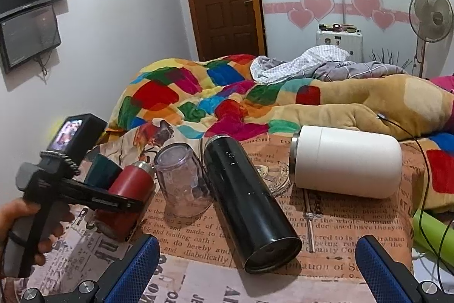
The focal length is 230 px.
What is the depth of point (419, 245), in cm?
37.8
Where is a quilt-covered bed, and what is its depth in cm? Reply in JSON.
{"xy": [263, 100], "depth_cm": 75.4}
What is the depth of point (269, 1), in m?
1.64
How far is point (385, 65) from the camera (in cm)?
65.7
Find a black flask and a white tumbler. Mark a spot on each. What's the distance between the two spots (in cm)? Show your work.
Black flask: pixel (251, 206), depth ≈ 23.5 cm
White tumbler: pixel (346, 162), depth ≈ 25.3 cm
Gap across the image ≈ 11.7 cm
Depth gap = 25.3 − 23.5 = 1.8 cm
Total distance = √(gap across the image² + depth gap²) = √(11.7² + 1.8²) = 11.8 cm
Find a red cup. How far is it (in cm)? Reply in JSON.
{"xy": [128, 187], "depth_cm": 30.4}
